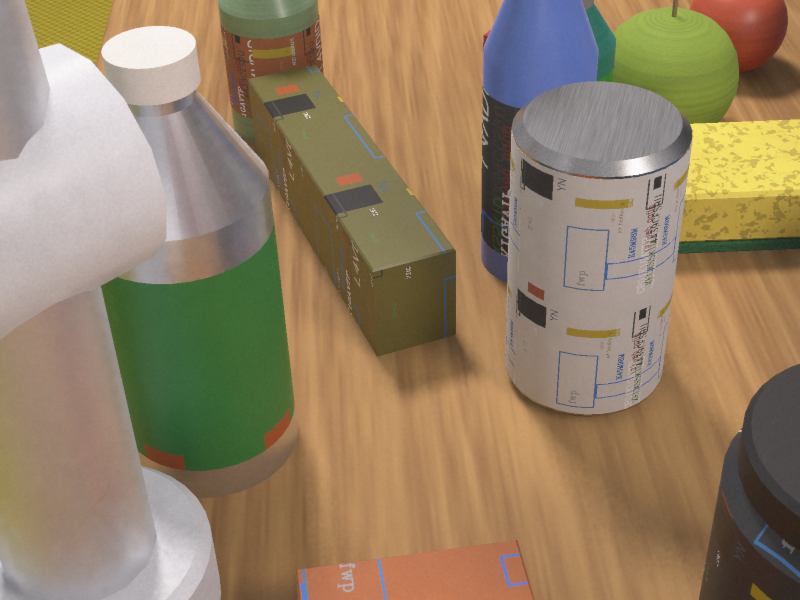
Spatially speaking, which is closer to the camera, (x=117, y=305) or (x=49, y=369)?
(x=49, y=369)

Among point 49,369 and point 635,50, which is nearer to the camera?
point 49,369

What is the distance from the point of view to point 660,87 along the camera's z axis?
0.635 meters

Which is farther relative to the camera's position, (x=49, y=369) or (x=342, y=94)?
(x=342, y=94)

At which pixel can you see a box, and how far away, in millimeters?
(355, 211), 551 millimeters

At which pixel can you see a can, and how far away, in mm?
[593, 244], 455 mm

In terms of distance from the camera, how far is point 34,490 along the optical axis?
1.207 feet

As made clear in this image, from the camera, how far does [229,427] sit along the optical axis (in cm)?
46.4

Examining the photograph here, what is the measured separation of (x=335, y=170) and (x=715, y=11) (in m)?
0.263

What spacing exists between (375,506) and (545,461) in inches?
2.76

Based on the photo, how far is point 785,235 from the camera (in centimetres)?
59.3

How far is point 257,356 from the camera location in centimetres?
45.5

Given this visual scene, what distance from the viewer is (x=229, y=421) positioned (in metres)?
0.462

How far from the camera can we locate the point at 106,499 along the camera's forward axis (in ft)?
1.253

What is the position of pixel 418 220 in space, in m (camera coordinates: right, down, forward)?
(0.008, -0.034, 0.544)

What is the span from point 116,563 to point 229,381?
0.267 ft

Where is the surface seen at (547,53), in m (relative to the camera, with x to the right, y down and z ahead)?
(0.060, -0.101, 0.512)

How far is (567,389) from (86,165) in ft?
0.798

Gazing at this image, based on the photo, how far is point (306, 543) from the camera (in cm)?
46.4
